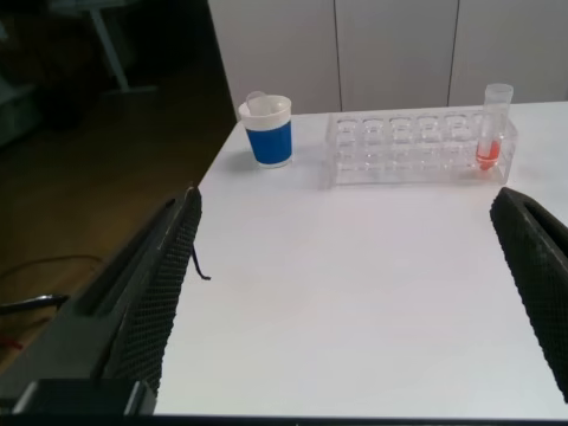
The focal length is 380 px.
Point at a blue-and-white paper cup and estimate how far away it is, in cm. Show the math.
Position in the image: (268, 128)
Edges: (249, 139), (290, 125)
Size in pixels = √((290 - 249)² + (139 - 125)²) = 43 px
Real size ≈ 6.5 cm
Distance = focal length × real size / size in pixels = 380 × 6.5 / 43 = 57.4 cm
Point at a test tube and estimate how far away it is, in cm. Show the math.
Position in the image: (499, 92)
Edges: (487, 169), (500, 84)
Size in pixels = √((500 - 487)² + (169 - 84)²) = 86 px
Real size ≈ 10.6 cm
Distance = focal length × real size / size in pixels = 380 × 10.6 / 86 = 46.8 cm
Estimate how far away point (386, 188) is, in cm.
52.0
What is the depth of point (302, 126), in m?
0.693
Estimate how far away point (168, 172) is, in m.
2.159
